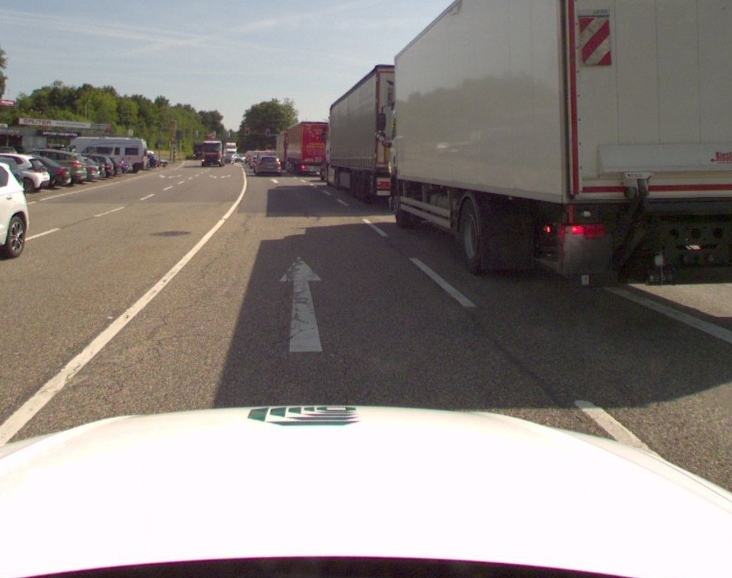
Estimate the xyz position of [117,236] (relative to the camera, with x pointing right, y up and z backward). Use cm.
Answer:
(-485, 98, -1251)

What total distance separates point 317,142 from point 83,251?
37608mm

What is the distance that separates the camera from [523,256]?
853 cm

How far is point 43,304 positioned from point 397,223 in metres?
9.52

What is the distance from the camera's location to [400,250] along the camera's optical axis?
437 inches

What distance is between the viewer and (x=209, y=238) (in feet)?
40.2

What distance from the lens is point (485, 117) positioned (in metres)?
7.62

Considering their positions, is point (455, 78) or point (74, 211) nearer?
point (455, 78)

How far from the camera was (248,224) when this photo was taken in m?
14.7

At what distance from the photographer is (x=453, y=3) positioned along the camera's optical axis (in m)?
8.61

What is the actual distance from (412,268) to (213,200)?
14.7m

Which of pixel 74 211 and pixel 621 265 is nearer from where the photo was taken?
pixel 621 265

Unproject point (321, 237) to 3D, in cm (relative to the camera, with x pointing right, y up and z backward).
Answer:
(-86, 99, -1269)

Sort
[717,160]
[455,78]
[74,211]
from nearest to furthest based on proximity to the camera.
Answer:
[717,160], [455,78], [74,211]

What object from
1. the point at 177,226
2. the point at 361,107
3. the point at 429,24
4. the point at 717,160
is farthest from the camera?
the point at 361,107

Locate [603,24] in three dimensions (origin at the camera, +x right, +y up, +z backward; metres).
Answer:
(2.00, 2.20, -5.52)

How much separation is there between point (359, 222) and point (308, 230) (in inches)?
87.6

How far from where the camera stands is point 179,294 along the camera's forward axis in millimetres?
7332

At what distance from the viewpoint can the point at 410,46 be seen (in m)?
11.7

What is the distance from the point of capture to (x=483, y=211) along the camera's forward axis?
847 centimetres

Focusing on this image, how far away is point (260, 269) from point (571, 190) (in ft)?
14.9

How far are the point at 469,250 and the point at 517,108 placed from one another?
116 inches

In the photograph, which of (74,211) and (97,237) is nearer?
(97,237)
